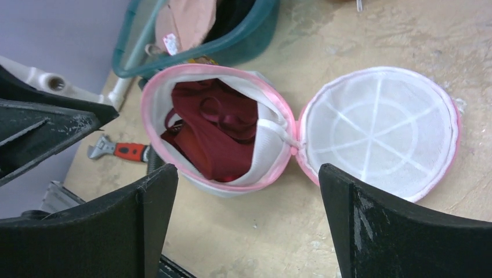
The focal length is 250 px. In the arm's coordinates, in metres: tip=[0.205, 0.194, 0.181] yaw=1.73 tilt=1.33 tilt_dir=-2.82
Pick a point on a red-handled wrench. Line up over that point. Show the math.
Red-handled wrench: at (122, 152)
Going straight down, the gripper lands at: (331, 204)
Offset right in the image ~ -0.405 m
Offset up in the image ~ 0.133 m
Image right, in the arm's axes = (cos(yaw), sin(yaw)) = (cos(1.73), sin(1.73)) = (-0.159, 0.987)
Image up, in the arm's axes = (-sin(yaw), cos(yaw)) = (-0.987, -0.159)
Move = offset right * image right + offset up * image up = -0.405 * (-0.159, 0.987) + 0.133 * (-0.987, -0.159) = (-0.067, -0.421) m
Goal = tip + move = (0.205, 0.194) + (-0.067, -0.421) = (0.138, -0.227) m
Length of the move = sqrt((-0.067)**2 + (-0.421)**2) = 0.426 m
Lined up to begin with (within 0.02 m)? 0.426 >= 0.02, so no
